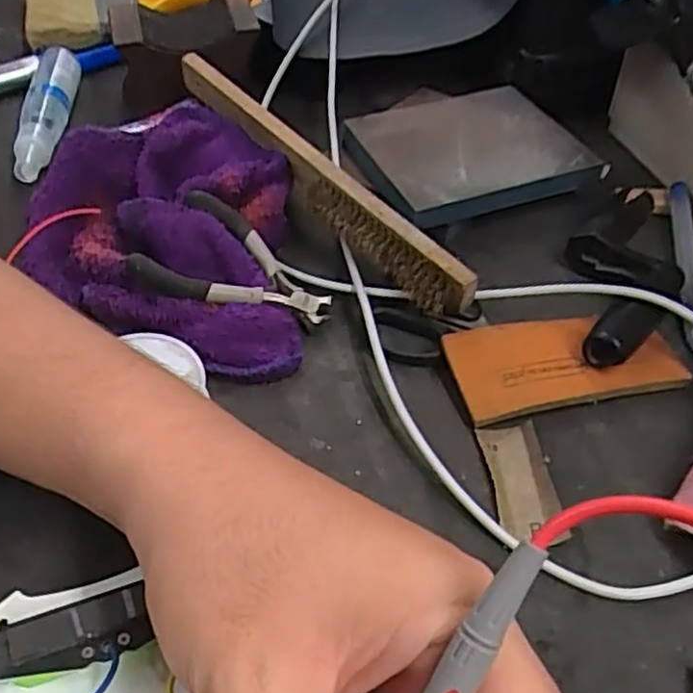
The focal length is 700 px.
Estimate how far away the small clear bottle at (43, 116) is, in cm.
46.8
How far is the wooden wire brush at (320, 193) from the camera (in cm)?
38.2
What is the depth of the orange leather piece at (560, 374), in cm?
32.6
